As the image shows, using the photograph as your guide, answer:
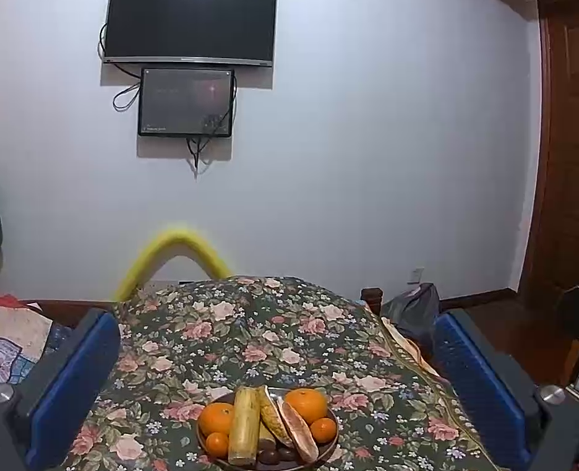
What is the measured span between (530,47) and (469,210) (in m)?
1.194

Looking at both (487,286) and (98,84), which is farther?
(487,286)

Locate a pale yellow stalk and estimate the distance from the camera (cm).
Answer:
(245,424), 42.3 cm

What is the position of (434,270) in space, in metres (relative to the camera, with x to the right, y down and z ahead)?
(0.839, 0.210, 2.093)

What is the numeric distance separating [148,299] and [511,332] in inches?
78.40

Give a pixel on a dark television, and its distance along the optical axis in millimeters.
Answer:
(191,16), 1357 millimeters

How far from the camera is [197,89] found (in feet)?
4.729

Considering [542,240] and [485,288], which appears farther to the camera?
[485,288]

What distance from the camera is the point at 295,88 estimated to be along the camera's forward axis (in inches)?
63.82

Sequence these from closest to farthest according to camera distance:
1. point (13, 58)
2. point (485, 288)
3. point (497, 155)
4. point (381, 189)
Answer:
point (13, 58)
point (381, 189)
point (497, 155)
point (485, 288)

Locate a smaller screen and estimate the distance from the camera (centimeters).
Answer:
(186,101), 144.3 centimeters

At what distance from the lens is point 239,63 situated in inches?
57.77

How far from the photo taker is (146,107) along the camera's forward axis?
1407mm

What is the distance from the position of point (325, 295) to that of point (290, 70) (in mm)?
1101

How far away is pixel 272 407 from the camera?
46.8 cm

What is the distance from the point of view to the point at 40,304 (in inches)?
38.56

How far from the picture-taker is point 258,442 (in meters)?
0.436

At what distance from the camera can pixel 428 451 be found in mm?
455

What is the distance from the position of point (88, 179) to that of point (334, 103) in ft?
3.839

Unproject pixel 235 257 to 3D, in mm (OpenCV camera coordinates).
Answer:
(-250, 101, 1752)
